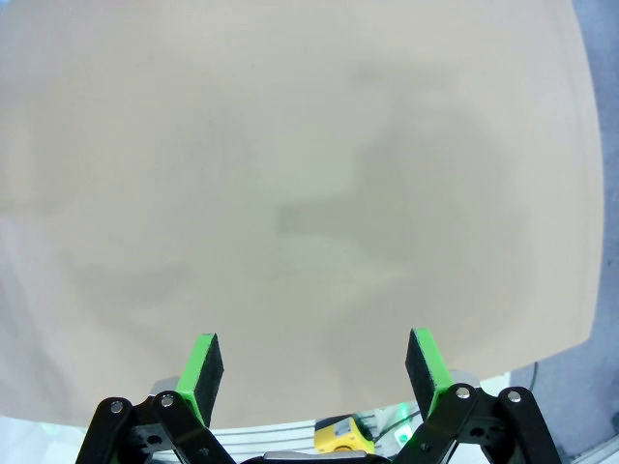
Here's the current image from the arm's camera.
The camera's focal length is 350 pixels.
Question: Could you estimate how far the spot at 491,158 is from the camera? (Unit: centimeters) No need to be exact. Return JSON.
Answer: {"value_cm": 28}

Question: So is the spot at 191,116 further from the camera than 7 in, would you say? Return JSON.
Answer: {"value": true}

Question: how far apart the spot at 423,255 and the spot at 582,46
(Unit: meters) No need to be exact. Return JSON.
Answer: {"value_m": 0.28}

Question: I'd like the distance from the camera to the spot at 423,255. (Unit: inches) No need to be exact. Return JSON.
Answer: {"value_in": 12}

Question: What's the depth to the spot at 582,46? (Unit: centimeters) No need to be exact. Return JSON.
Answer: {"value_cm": 24}

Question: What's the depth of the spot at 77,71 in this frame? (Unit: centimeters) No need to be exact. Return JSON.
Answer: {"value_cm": 26}

